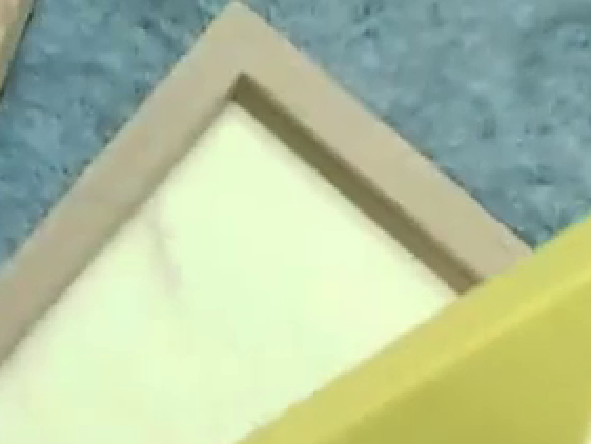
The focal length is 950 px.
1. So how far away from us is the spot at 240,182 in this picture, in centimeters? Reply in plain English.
The distance from the camera to the spot at 240,182 is 17.6 cm.
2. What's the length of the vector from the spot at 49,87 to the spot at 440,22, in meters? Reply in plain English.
distance from the spot at 49,87 to the spot at 440,22 is roughly 0.074 m
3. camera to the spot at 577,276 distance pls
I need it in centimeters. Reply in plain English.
The spot at 577,276 has a depth from the camera of 9.2 cm.
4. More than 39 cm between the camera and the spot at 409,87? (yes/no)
no
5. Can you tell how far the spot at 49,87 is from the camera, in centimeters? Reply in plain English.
From the lens, the spot at 49,87 is about 17.9 cm away.
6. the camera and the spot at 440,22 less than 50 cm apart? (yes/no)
yes
